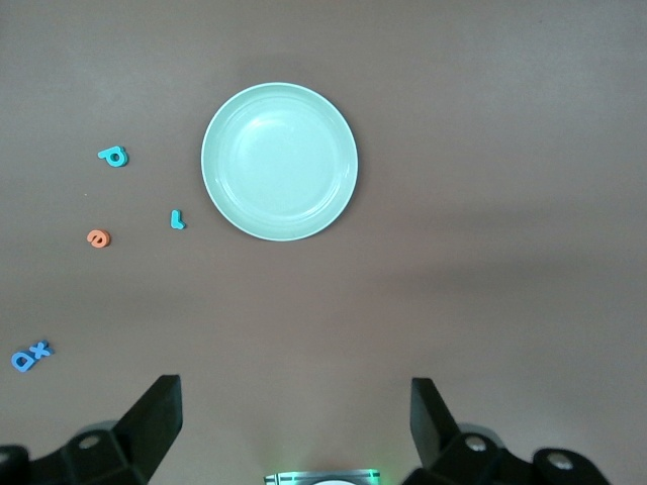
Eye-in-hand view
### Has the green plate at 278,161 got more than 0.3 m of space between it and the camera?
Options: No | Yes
Yes

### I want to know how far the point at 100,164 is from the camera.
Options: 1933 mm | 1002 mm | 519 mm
519 mm

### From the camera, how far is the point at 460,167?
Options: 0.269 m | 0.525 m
0.525 m

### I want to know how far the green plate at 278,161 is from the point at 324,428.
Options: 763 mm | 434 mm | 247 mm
434 mm

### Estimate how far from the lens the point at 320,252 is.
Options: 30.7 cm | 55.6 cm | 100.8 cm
55.6 cm

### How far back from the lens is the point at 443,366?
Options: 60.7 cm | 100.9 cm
60.7 cm

